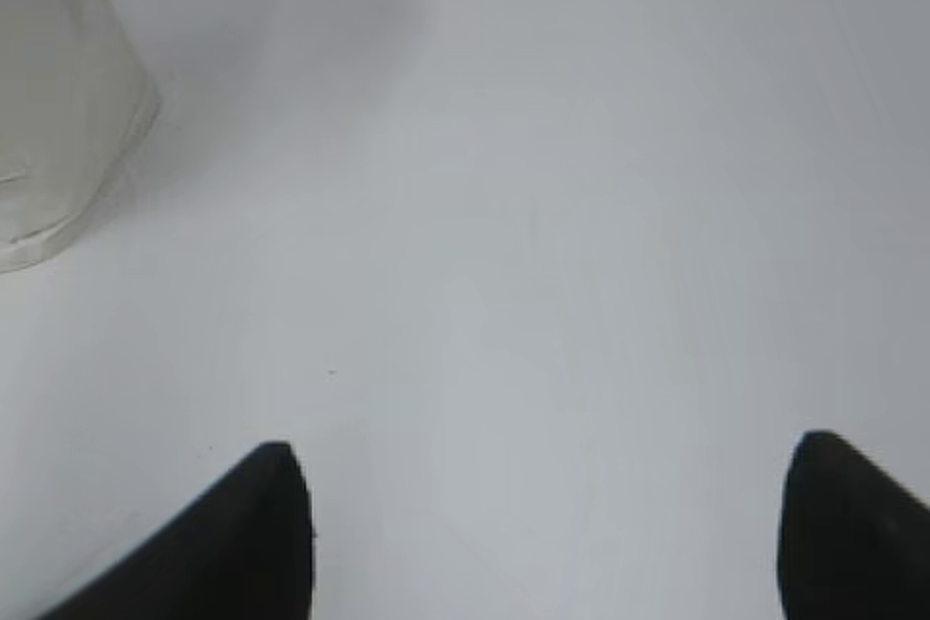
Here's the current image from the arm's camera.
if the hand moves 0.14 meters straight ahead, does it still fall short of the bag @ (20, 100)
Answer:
Yes.
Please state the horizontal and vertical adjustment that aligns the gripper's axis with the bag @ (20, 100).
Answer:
Left by 0.172 meters; up by 0.006 meters.
